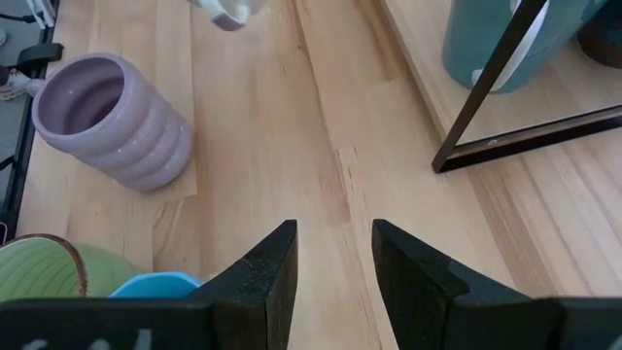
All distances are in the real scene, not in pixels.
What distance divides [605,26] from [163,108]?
353 millimetres

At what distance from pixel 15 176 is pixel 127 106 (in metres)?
0.228

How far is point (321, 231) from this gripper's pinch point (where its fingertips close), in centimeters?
17.4

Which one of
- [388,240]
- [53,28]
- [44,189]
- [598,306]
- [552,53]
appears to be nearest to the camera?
[598,306]

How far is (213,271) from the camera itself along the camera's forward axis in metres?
0.279

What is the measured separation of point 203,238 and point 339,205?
0.423 feet

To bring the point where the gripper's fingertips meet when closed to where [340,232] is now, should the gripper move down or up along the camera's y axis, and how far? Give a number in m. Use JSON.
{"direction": "down", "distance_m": 0.030}

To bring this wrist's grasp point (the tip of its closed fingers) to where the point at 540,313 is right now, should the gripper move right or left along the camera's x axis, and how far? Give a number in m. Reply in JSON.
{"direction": "right", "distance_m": 0.019}

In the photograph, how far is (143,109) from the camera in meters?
0.246

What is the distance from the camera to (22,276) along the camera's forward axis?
0.689 feet

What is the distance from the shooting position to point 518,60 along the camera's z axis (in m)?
0.165

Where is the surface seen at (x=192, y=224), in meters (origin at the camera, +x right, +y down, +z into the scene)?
(-0.110, 0.044, 0.299)

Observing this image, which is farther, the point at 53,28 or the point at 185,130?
the point at 53,28

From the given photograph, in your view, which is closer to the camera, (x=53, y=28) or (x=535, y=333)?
(x=535, y=333)

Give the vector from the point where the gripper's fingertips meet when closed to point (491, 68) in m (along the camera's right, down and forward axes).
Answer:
(0.087, -0.077, 0.059)

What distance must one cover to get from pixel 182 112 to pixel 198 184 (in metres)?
0.093

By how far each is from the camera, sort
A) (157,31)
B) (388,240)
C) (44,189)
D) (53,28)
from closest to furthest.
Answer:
(388,240) → (44,189) → (157,31) → (53,28)

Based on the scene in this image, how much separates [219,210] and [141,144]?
0.089 m

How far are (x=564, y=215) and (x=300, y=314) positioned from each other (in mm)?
232

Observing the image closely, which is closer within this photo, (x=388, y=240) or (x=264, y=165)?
(x=388, y=240)

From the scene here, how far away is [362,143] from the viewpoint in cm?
30.9

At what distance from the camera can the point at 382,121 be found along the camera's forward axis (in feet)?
1.034

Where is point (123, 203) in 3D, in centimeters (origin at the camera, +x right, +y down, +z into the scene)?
(-18.7, 2.7, 31.7)

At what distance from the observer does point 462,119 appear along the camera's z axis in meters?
0.214

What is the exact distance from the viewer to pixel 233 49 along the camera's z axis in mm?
379

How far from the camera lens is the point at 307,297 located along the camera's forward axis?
261 millimetres

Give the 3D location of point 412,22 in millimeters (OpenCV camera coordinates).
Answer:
(98, -147, 300)
